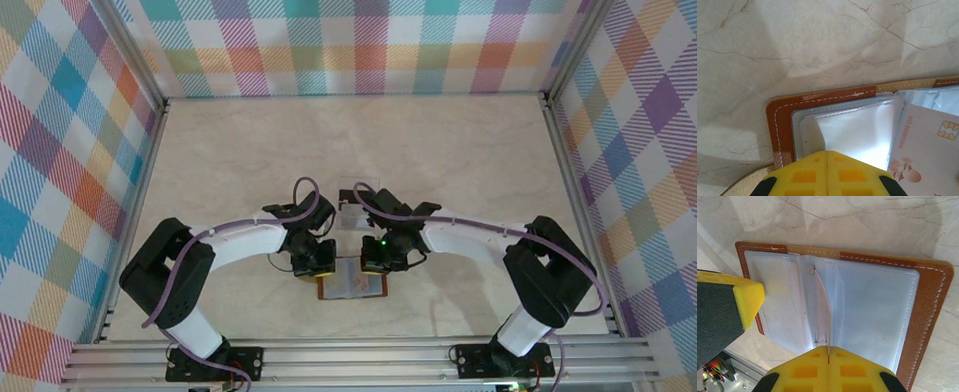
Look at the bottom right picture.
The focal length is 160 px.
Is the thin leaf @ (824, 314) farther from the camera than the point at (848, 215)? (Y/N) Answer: Y
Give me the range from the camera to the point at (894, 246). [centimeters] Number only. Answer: 8.7
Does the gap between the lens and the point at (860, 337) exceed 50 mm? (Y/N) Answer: Y
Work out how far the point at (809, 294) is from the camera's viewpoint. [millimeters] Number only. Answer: 122
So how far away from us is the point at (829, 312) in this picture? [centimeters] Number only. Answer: 11.4
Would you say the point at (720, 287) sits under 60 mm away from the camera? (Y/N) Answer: N
